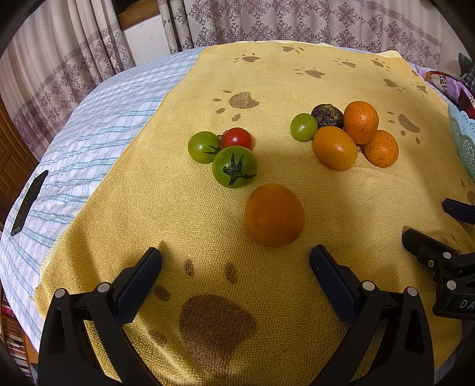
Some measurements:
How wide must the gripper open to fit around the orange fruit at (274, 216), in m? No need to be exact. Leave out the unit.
0.04
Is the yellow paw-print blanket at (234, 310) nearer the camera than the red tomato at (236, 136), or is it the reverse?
yellow paw-print blanket
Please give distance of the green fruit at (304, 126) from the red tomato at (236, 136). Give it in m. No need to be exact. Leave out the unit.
0.07
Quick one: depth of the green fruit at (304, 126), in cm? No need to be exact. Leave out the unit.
15
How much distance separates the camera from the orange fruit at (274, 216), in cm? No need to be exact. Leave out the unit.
10
